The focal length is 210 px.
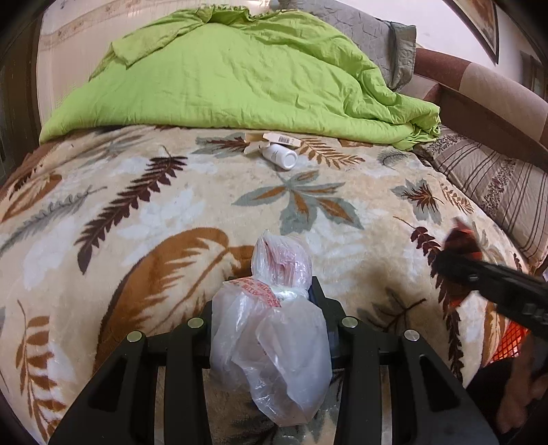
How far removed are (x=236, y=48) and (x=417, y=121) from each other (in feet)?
2.004

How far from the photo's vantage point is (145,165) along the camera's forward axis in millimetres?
258

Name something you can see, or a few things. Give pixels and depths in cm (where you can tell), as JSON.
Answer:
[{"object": "white pill bottle", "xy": [279, 155], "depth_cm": 29.4}, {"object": "flat barcoded box", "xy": [274, 138], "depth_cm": 30.6}, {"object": "rumpled green quilt", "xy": [222, 75], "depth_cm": 41.6}, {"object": "crumpled clear plastic bag", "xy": [271, 329]}, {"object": "striped pillow", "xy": [493, 178]}, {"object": "orange-red mesh basket", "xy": [506, 342]}]

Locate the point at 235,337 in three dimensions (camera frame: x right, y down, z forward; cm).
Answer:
(-1.4, 4.2, 7.3)

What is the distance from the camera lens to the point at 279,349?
6.5 centimetres

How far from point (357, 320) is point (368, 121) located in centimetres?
61.4

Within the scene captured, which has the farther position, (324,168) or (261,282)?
(324,168)

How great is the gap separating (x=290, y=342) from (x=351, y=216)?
21.5cm

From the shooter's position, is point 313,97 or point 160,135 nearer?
point 160,135

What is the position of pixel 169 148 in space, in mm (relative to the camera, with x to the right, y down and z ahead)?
(-177, -136, 311)

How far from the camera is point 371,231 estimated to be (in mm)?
234

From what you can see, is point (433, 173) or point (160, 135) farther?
point (433, 173)

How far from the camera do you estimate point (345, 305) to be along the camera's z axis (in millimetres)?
152

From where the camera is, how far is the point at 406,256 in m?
0.205

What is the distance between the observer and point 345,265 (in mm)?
187

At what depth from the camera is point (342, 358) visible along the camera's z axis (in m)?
0.066

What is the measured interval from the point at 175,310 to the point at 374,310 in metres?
0.154

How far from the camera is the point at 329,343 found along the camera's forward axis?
70 mm
